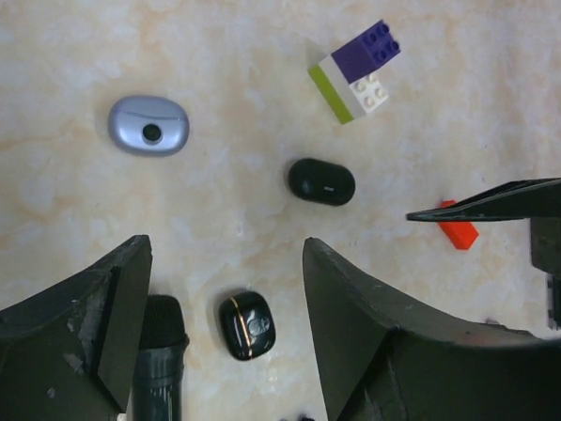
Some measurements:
- Tell me the sideways offset of the black charging case near 247,323 relative to the end effector. Measure in millimeters.
- Right by 19 millimetres
- how much further does the gripper need to advance to be level with the black charging case near 247,323
Measure in millimeters.
- 50 millimetres
- Given the gripper's current pointing direction, how far ahead of the fingertips is the black oval case near 321,180? Measure in millimeters.
- 162 millimetres
- The black oval case near 321,180, left or right of the fingertips, and how much? Measure in millimeters.
- Right by 87 millimetres
